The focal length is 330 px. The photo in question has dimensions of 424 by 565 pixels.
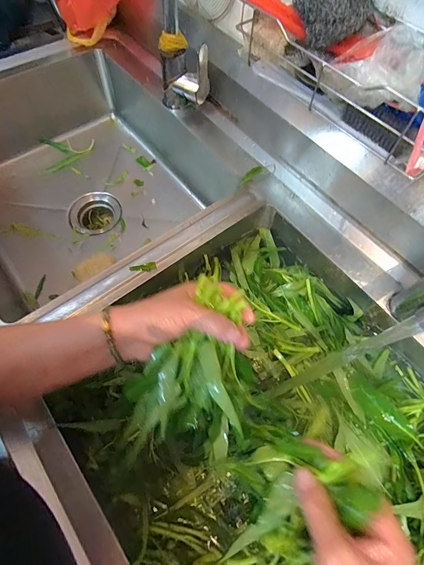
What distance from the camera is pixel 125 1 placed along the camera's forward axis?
0.661m

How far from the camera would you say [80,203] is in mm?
738

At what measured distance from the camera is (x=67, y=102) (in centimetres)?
75.2

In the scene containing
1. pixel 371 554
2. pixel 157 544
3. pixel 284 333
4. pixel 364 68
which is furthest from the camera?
pixel 284 333

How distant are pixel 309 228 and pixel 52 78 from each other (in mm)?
649

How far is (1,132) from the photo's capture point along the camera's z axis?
2.284 ft

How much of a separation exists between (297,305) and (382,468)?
0.765 feet

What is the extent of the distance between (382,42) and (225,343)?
34.7 centimetres

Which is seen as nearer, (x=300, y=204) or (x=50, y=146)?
(x=300, y=204)

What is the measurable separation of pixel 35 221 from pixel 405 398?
754 mm

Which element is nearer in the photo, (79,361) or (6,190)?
(79,361)

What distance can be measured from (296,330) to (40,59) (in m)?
0.739

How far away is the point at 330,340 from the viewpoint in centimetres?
48.0

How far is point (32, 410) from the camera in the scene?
388mm

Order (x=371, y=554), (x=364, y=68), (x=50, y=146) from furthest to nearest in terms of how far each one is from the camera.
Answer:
(x=50, y=146) > (x=364, y=68) > (x=371, y=554)

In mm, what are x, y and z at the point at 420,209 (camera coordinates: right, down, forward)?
(268, -96, 407)

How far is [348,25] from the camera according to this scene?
323mm

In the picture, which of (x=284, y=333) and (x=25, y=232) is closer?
(x=284, y=333)

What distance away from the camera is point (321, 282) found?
1.740ft

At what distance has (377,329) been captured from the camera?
493mm

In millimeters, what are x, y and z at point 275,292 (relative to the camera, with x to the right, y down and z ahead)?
(104, 13, 525)

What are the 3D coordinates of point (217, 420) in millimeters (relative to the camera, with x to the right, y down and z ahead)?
(7, 143, 350)

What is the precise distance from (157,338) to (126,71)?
0.690m
